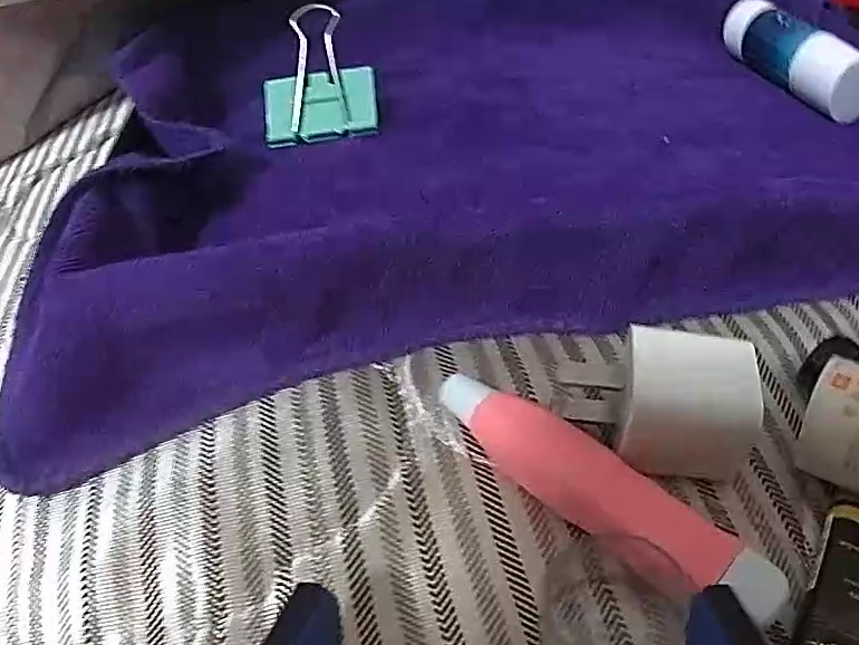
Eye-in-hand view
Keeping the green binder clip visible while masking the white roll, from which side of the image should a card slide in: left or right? Right
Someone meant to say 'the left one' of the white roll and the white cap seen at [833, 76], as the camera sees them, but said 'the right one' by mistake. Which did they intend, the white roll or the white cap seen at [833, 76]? The white roll
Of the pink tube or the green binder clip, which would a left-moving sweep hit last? The green binder clip
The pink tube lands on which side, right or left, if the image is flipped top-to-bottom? Right
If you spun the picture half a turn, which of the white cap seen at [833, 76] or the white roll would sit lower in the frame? The white cap
